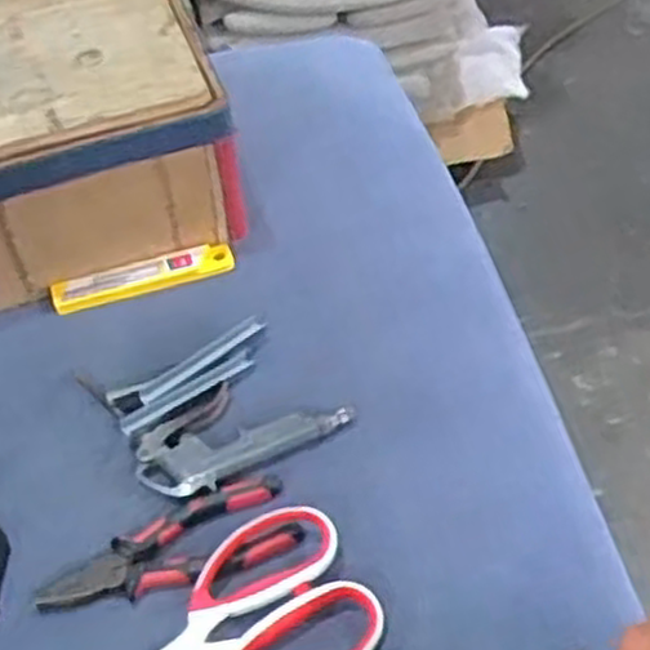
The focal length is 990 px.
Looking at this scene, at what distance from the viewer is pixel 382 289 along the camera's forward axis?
2.393 ft

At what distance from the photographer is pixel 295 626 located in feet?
1.789

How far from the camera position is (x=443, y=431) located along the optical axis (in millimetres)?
645

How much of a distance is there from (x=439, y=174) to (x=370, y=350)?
0.204 metres

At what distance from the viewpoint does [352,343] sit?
0.686 meters

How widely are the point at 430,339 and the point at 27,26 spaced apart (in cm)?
37.5

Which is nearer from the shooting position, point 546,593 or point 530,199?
point 546,593

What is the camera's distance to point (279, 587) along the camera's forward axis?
55.1 cm

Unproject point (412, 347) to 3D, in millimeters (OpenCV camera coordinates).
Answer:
(60, 16, 692)

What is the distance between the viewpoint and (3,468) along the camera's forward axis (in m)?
0.626

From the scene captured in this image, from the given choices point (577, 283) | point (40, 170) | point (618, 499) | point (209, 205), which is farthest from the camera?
point (577, 283)

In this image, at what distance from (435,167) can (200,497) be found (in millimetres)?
365

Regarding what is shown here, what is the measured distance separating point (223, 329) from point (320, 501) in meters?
0.152

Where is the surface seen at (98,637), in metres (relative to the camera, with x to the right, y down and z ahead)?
(-0.127, 0.176, 0.547)

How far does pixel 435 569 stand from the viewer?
22.54 inches

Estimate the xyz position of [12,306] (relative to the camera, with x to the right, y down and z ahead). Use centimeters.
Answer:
(-23.0, -1.4, 72.6)

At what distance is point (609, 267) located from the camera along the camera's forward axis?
176.3 cm

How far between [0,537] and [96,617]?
8.2 cm

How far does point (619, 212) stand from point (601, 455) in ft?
1.814

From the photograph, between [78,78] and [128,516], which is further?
[78,78]

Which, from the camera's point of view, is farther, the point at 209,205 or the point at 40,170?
the point at 209,205

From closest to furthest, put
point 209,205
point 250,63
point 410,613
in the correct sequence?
point 410,613 < point 209,205 < point 250,63

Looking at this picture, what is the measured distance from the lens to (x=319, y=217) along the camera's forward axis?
0.760 meters
